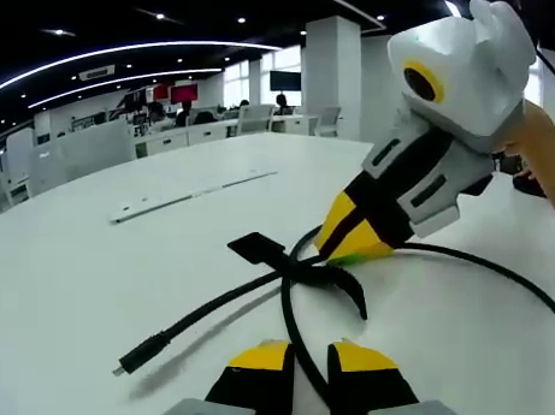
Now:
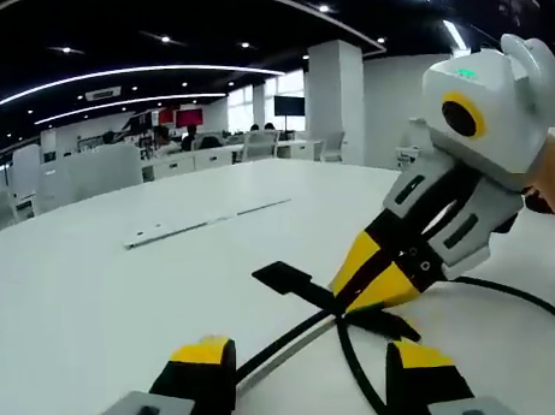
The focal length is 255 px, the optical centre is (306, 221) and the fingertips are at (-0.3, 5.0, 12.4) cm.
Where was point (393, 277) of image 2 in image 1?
[364, 232]
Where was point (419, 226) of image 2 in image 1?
[391, 186]
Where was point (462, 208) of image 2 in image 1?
[432, 169]
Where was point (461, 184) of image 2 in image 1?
[434, 147]
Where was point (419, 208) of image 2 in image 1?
[393, 170]
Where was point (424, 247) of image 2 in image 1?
[393, 205]
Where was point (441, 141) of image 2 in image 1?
[414, 105]
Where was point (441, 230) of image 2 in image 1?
[410, 189]
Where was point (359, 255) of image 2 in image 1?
[338, 213]
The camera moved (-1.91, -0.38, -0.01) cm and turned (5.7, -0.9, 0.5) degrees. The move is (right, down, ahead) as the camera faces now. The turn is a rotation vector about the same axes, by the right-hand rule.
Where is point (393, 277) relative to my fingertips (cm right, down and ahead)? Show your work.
In image 1: (364, 232)
Lens distortion: too large to triangulate
Estimated depth ≈ 14.3 cm
Right of the camera ≈ 5.2 cm
Down from the camera ≈ 3.3 cm
Offset = (right, down, depth) − fingertips = (5.2, 3.3, 14.3) − (-0.3, 5.0, 12.4) = (5.5, -1.7, 1.9) cm
Between the fingers? no
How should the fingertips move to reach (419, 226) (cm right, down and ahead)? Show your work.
In image 1: (391, 186)
Lens distortion: too large to triangulate
Estimated depth ≈ 15.8 cm
Right of the camera ≈ 7.6 cm
Down from the camera ≈ 0.3 cm
Offset = (right, down, depth) − fingertips = (7.6, 0.3, 15.8) − (-0.3, 5.0, 12.4) = (7.9, -4.7, 3.4) cm
Between the fingers? no
